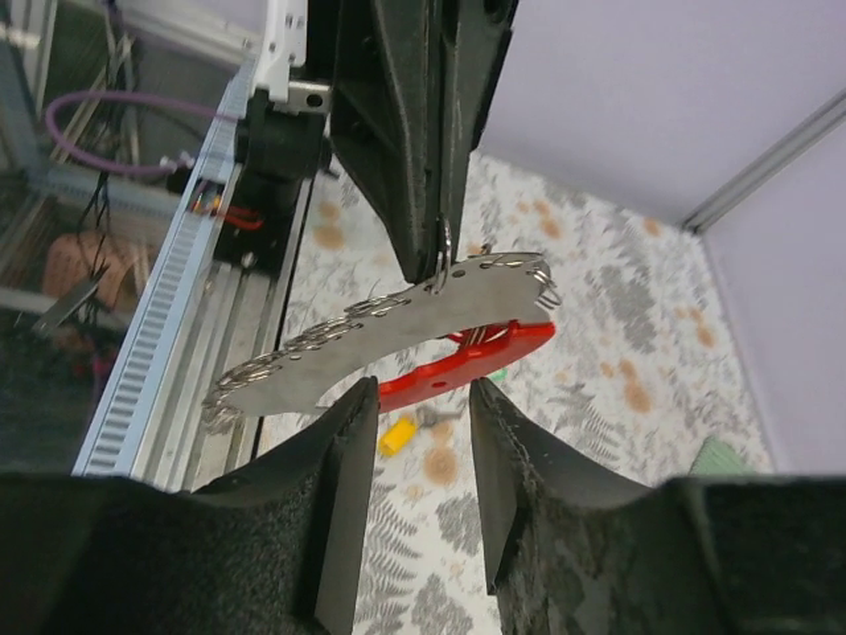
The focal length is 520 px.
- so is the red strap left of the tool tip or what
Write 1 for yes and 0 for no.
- 0
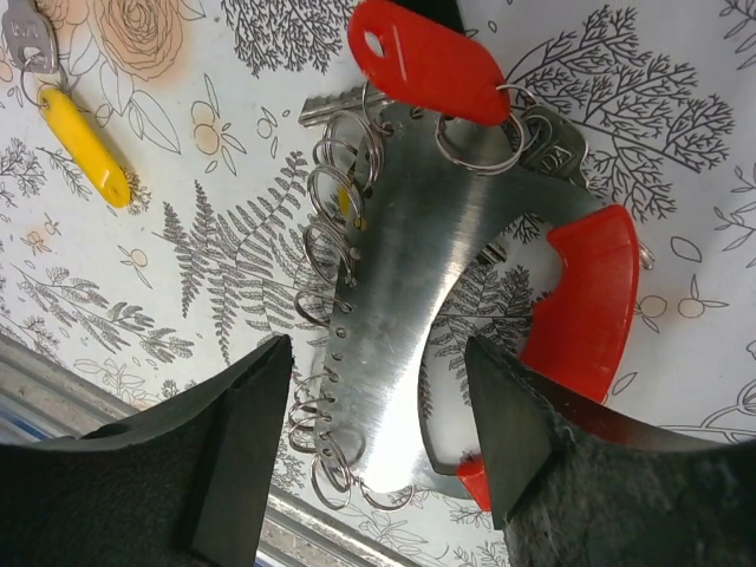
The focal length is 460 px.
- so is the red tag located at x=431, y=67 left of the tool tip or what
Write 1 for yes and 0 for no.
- 0
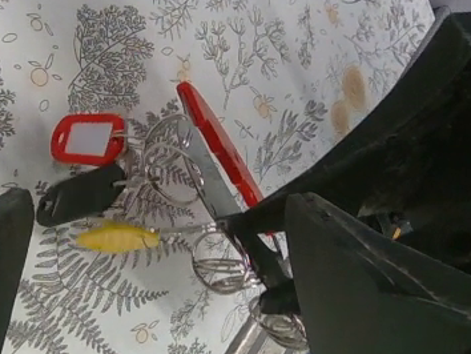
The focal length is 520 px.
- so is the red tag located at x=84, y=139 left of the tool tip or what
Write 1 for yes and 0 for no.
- 1
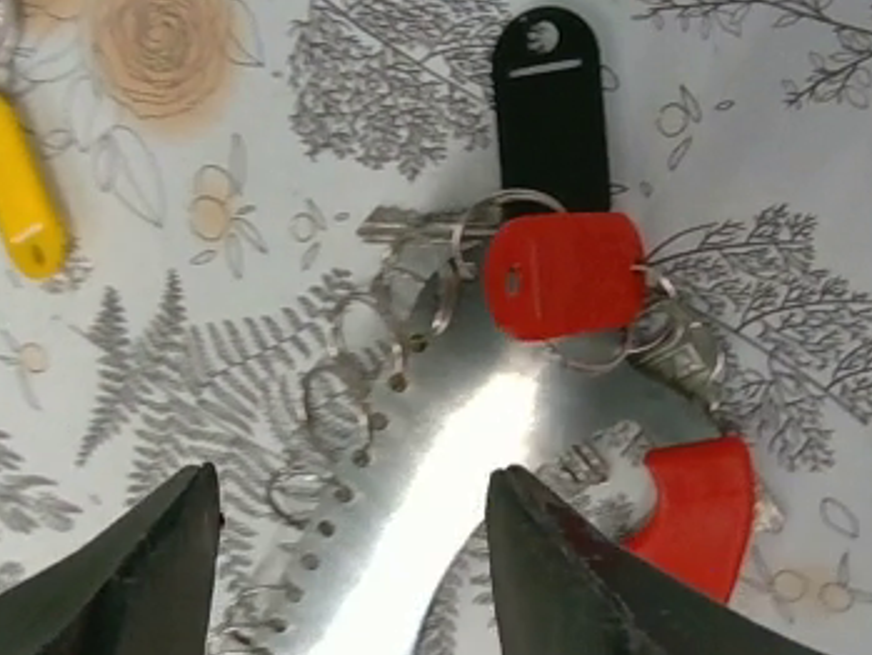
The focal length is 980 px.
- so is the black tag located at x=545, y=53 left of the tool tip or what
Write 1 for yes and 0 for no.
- 0
